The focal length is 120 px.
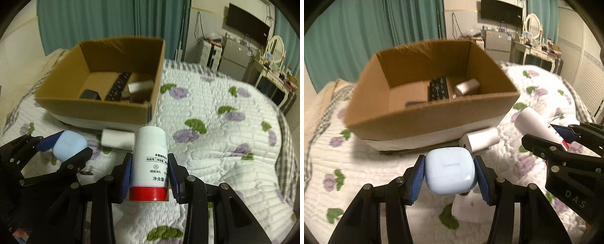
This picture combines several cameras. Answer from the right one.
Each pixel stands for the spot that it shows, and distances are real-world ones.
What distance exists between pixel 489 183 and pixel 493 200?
1.5 cm

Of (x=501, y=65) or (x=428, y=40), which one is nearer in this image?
(x=501, y=65)

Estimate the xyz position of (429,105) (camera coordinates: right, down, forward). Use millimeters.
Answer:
(-18, -21, 105)

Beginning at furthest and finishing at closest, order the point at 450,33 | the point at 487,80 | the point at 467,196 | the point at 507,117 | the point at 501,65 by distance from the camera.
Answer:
the point at 450,33 > the point at 501,65 > the point at 507,117 > the point at 487,80 > the point at 467,196

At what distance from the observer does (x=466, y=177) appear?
3.85 inches

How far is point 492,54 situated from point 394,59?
158.5cm

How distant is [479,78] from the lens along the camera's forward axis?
22.3 centimetres

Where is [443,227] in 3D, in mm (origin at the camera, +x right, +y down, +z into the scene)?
(-8, 140, 118)

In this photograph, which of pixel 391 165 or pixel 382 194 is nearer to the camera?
pixel 382 194

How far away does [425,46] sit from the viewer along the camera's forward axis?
20.1cm

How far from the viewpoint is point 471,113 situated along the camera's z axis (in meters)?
0.13

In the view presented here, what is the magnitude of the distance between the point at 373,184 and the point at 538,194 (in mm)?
213

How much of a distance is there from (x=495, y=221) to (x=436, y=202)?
0.402 ft

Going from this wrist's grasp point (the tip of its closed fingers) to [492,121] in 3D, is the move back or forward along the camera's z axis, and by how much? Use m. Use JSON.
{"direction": "forward", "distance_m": 0.035}

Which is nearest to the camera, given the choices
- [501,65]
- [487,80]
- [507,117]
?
[487,80]

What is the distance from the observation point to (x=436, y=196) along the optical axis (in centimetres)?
14.5

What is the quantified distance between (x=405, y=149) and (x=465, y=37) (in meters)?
1.81

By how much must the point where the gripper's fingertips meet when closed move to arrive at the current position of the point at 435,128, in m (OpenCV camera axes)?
(-0.016, -0.035, 0.009)

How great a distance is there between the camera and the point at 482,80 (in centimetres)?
21.4

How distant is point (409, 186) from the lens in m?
0.07

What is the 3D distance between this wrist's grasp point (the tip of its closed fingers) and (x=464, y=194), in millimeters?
61

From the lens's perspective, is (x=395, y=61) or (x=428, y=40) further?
(x=428, y=40)

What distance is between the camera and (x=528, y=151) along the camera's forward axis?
16.1cm

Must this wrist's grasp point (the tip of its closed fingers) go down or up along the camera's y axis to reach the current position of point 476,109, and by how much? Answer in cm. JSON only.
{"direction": "up", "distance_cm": 5.7}

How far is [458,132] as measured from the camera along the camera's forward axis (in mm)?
164

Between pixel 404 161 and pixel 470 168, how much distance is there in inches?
4.70

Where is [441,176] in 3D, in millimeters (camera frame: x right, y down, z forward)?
(-8, 43, 98)
